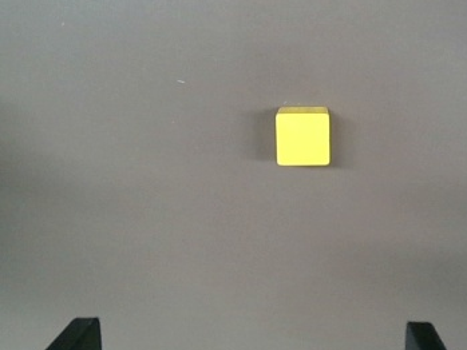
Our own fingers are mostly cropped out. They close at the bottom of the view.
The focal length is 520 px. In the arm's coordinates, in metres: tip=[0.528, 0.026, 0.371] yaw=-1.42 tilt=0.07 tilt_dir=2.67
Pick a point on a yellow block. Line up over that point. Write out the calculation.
Yellow block: pixel (303, 124)
Where the gripper would land: (292, 148)
Offset right in the image ≈ 0.010 m
Offset up in the image ≈ 0.022 m
Image right, in the arm's axes = (cos(yaw), sin(yaw)) = (cos(-1.42), sin(-1.42)) = (0.150, -0.989)
Image up, in the arm's axes = (-sin(yaw), cos(yaw)) = (0.989, 0.150)
Move = offset right × image right + offset up × image up = 0.010 × (0.150, -0.989) + 0.022 × (0.989, 0.150) = (0.023, -0.007) m
Target = tip + move = (0.528, 0.026) + (0.023, -0.007) = (0.551, 0.019) m
Distance to move = √(0.023² + (-0.007)²) = 0.024 m
Lined up already (within 0.02 m)? 0.024 ≥ 0.02, so no
